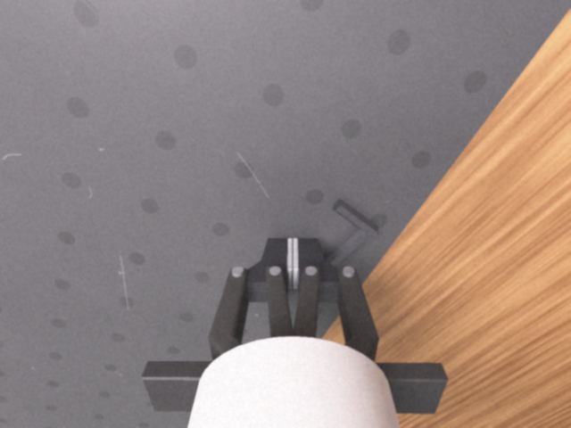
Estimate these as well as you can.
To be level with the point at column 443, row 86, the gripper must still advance 5mm.
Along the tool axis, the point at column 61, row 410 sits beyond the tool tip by 6mm.
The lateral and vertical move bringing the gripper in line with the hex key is 28mm right and 2mm up.
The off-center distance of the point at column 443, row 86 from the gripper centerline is 57mm right.
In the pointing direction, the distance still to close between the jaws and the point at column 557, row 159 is 11mm.
